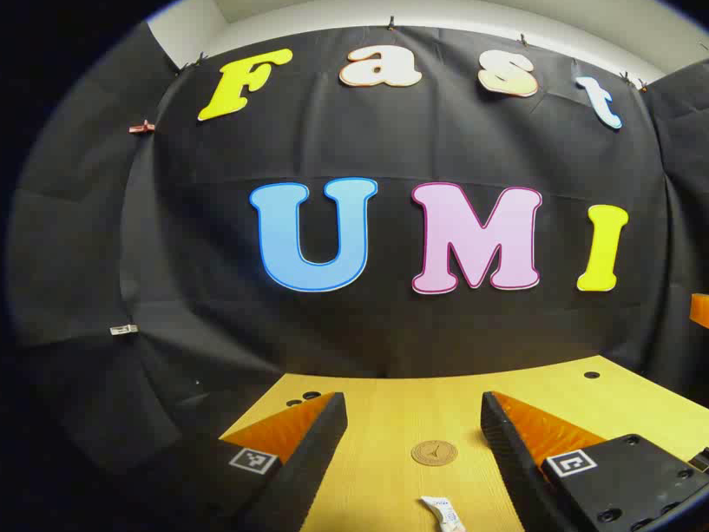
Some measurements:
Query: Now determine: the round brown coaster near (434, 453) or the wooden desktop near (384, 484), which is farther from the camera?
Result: From the camera's viewpoint, the farther of the round brown coaster near (434, 453) and the wooden desktop near (384, 484) is the round brown coaster.
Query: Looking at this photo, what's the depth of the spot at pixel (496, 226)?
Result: The spot at pixel (496, 226) appears at a camera distance of 64.5 cm.
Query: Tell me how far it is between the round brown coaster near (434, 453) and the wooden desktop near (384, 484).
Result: In the real scene, the round brown coaster near (434, 453) and the wooden desktop near (384, 484) are separated by 13.3 cm, point to point.
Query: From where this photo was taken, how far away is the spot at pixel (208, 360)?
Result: The spot at pixel (208, 360) appears at a camera distance of 74.5 cm.
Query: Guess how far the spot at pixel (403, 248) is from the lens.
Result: Seen from the camera, the spot at pixel (403, 248) lies at a depth of 69.6 cm.
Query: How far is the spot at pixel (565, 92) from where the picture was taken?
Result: The spot at pixel (565, 92) has a depth from the camera of 52.5 cm.
